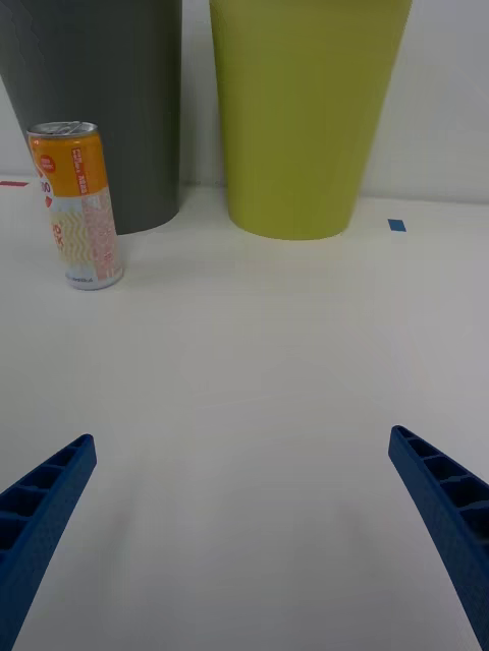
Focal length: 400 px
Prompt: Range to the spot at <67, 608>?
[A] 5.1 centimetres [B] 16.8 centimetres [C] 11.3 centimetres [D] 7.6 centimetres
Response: B

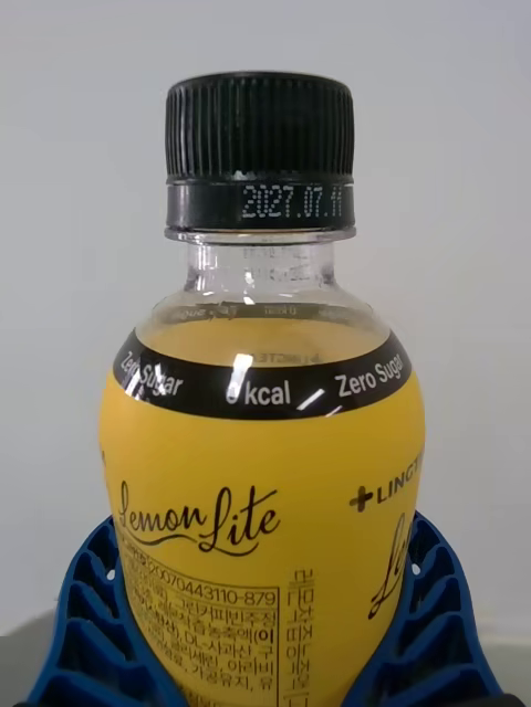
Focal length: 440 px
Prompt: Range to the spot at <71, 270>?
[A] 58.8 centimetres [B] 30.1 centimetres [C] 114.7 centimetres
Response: B

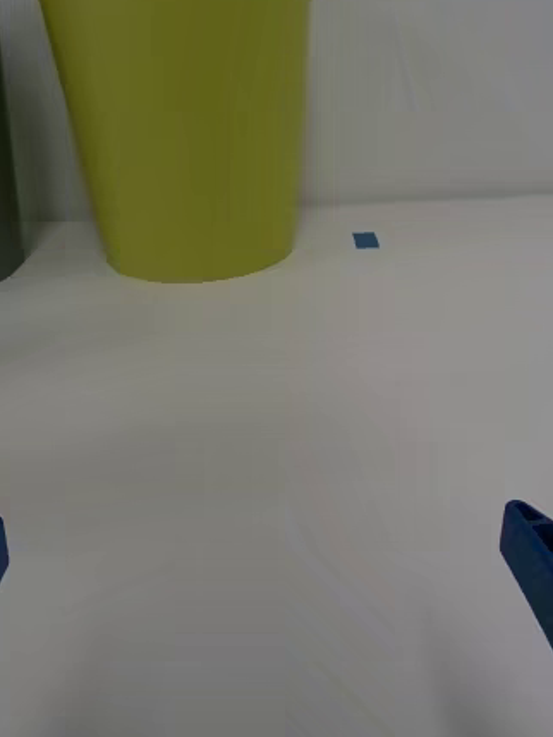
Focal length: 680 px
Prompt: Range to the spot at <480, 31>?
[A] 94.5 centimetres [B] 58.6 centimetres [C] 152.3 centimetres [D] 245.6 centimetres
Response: B

